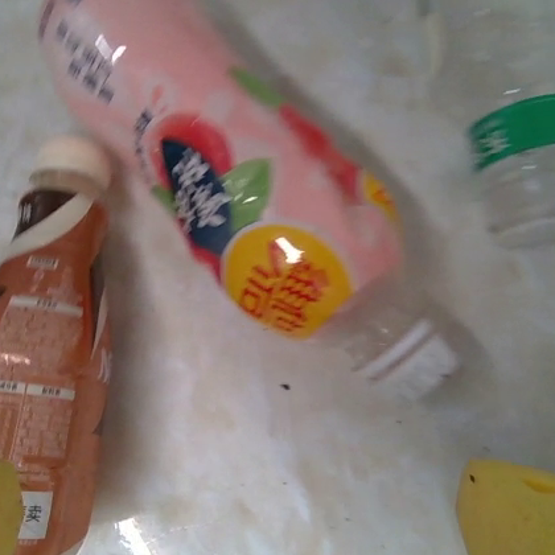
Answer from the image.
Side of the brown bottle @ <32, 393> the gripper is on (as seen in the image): right
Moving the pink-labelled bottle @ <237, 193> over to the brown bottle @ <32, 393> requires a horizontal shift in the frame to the left.
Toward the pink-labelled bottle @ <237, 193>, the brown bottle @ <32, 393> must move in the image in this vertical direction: up.
